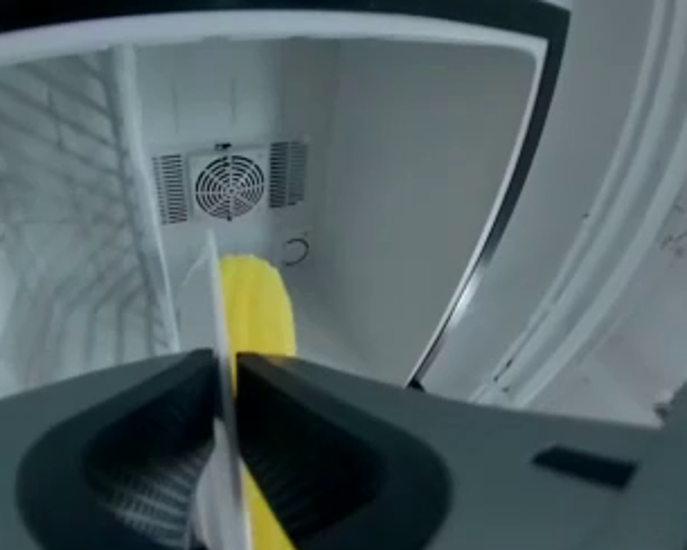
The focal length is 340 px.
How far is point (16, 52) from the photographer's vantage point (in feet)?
0.192

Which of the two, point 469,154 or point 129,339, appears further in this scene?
point 129,339

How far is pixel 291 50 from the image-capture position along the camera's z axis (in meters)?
0.288

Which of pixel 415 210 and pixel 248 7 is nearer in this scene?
pixel 248 7

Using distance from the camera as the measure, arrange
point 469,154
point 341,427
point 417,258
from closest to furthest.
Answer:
point 341,427
point 469,154
point 417,258

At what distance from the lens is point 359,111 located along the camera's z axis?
331 mm

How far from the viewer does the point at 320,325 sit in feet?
1.513

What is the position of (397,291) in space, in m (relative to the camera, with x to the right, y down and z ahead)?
(0.056, 0.018, 0.371)

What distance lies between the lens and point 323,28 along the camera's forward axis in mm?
109

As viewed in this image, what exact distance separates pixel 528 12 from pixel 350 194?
0.265m

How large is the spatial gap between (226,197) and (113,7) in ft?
0.983

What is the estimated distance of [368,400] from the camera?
8.4cm

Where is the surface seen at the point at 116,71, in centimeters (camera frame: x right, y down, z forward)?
(-19.3, -17.6, 21.5)

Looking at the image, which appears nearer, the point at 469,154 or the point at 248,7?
the point at 248,7

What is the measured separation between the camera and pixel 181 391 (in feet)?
0.285

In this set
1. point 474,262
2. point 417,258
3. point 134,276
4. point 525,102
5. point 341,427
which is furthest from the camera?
point 134,276

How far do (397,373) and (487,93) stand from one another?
299 millimetres

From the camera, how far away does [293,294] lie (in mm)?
487

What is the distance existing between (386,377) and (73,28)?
43.0 cm

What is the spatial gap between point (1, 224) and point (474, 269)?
0.444 meters

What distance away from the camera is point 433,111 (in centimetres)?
26.0

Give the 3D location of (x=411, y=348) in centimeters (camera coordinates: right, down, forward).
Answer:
(7.1, 7.6, 37.6)

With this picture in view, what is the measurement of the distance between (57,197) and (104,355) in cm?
19.9
